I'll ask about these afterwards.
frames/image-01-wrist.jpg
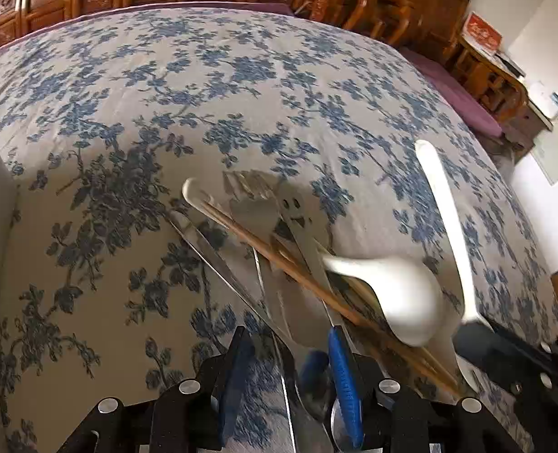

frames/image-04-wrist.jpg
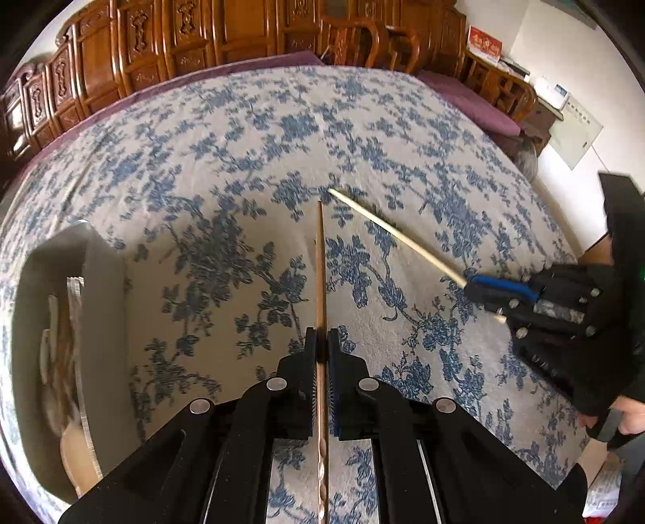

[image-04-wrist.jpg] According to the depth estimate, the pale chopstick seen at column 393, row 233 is 19.7 centimetres from the camera.
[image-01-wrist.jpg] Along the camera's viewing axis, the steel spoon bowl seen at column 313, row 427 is 10.4 centimetres out.
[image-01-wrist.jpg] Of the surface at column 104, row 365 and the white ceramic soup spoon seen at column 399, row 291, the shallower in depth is the surface at column 104, row 365.
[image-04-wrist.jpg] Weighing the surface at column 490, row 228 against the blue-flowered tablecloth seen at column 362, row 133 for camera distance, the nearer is the surface at column 490, row 228.
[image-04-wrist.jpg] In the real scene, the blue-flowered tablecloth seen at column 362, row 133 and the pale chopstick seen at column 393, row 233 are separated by 15.7 centimetres, point to point.
